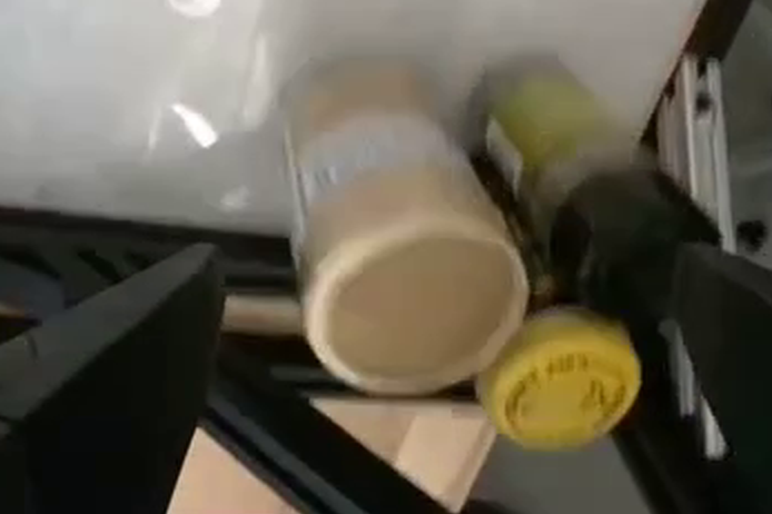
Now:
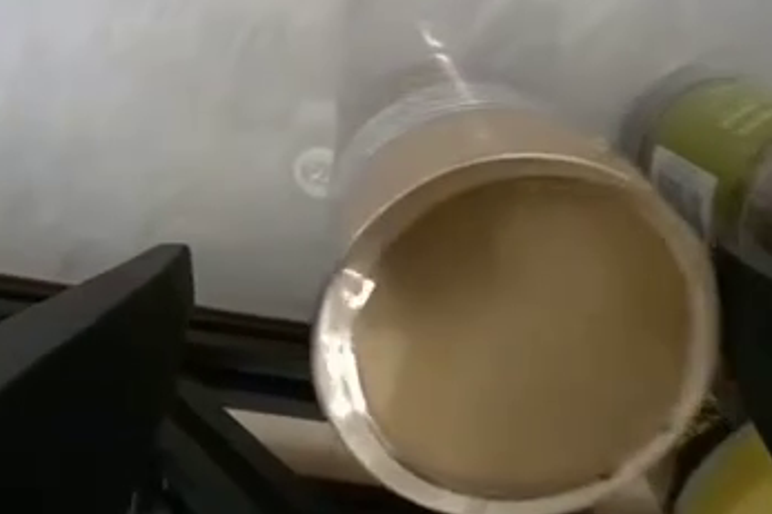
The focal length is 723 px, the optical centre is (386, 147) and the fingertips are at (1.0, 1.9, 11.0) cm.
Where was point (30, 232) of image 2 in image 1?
[10, 171]
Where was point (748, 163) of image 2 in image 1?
[544, 156]
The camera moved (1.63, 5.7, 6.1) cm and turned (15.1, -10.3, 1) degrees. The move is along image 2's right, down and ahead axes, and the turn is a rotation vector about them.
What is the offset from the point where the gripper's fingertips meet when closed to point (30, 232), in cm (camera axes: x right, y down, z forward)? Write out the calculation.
Match in image 1: (10, 171)
Lens distortion: small
Corrected for the turn = (10, 171) rotated by (-15.1, 10.3, -1) degrees = (153, 365)
Shift in y = 365 - 232 = 133 px
Pixels from centre = 365 - 147 = 218 px
Depth = (focal length * move down - pixels from centre * move ahead) / shift = (723 * 5.7 - 218 * 6.1) / 133 = (4121.1 - 1329.8) / 133 = 2791.3 / 133 = 21.0 cm
Right of the camera = (x - centre x) * depth / focal length = (30 - 386) * 21.0 / 723 = -10.3 cm
Down from the camera = (y - centre y) * depth / focal length = (232 - 147) * 21.0 / 723 = 2.5 cm
Offset = (right, down, depth) - fingertips = (-10.3, 2.5, 21.0) - (1.0, 1.9, 11.0) = (-11.3, 0.6, 10.0) cm
Is that point where the fingertips would close? no
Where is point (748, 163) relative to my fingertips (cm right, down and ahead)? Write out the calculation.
Match in image 1: (544, 156)
Lens distortion: small
Corrected for the turn = (544, 156) rotated by (-15.1, 10.3, -1) degrees = (700, 355)
Shift in y = 355 - 163 = 192 px
Pixels from centre = 355 - 147 = 208 px
Depth = (focal length * move down - pixels from centre * move ahead) / shift = (723 * 5.7 - 208 * 6.1) / 192 = (4121.1 - 1268.8) / 192 = 2852.3 / 192 = 14.9 cm
Right of the camera = (x - centre x) * depth / focal length = (748 - 386) * 14.9 / 723 = 7.5 cm
Down from the camera = (y - centre y) * depth / focal length = (163 - 147) * 14.9 / 723 = 0.3 cm
Offset = (right, down, depth) - fingertips = (7.5, 0.3, 14.9) - (1.0, 1.9, 11.0) = (6.5, -1.6, 3.9) cm
Is that point where the fingertips would close? no
